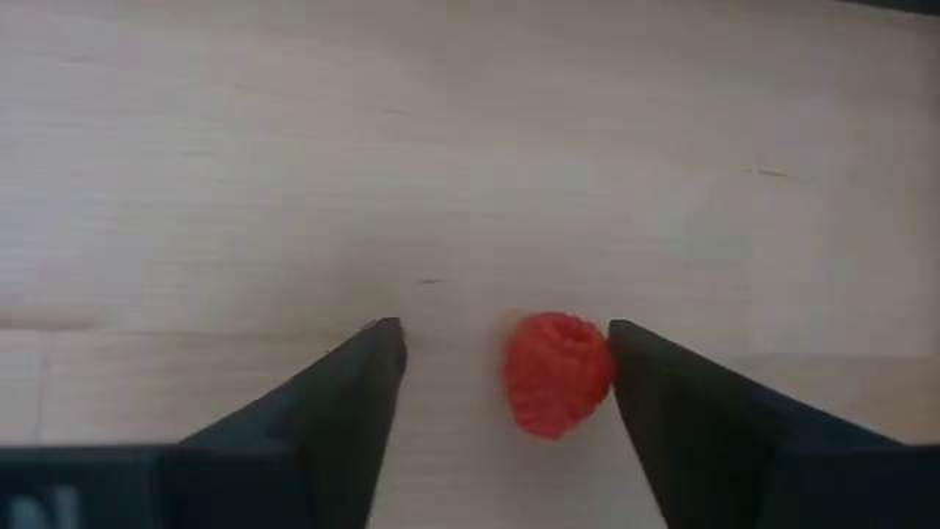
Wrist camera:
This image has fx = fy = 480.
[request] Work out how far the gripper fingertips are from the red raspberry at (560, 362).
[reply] Something like 0.4 inches.
